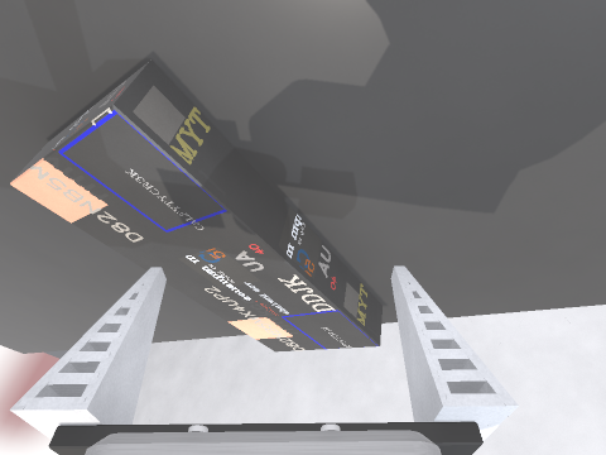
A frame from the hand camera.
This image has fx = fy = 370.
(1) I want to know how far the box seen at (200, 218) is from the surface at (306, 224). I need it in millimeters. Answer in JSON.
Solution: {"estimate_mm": 62}
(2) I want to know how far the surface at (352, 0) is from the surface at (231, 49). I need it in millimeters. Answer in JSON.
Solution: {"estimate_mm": 46}
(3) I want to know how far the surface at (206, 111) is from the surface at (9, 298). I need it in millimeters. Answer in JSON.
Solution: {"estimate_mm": 414}
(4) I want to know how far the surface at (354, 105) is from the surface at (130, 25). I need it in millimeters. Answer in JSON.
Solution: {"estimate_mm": 86}
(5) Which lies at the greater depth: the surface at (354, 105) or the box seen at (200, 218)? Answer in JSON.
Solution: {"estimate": "box seen at (200, 218)"}
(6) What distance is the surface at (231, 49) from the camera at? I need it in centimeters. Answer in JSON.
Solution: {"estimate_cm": 13.2}
